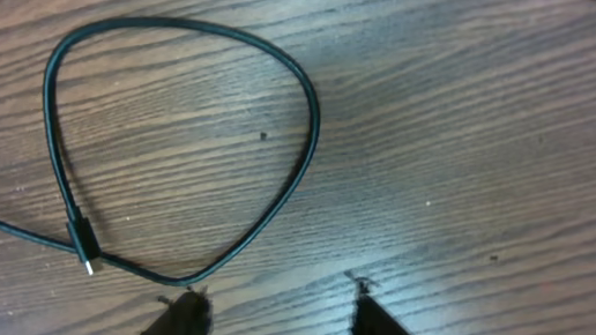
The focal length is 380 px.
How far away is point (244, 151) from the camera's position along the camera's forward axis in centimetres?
18.6

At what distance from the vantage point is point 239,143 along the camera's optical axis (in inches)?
7.30

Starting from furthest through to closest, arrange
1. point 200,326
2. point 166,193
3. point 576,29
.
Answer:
point 166,193 → point 576,29 → point 200,326

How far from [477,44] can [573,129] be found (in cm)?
5.8

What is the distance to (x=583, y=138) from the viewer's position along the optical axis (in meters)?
0.171

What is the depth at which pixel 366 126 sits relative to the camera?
17.8cm

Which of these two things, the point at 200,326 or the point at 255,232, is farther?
the point at 255,232

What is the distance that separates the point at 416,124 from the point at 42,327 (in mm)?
253

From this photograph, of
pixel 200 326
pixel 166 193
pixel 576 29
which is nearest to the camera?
pixel 200 326

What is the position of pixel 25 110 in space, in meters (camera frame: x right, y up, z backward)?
(-0.143, 0.030, -0.191)

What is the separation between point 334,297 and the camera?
7.97 inches

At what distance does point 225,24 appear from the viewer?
6.78 inches

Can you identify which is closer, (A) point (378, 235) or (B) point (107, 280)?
(A) point (378, 235)

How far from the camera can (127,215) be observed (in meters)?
0.201

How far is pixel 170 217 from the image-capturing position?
0.653 feet

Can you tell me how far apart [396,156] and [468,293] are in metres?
0.083

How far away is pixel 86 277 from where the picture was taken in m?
0.214

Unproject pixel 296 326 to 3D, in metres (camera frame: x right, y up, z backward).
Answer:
(-0.001, -0.090, -0.209)

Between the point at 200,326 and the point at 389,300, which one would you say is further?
the point at 389,300

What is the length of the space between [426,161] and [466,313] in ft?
0.284

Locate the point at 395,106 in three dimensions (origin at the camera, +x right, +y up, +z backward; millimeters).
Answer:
(45, 28, -175)

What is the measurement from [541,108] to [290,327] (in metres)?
0.167

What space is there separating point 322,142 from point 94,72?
4.67 inches
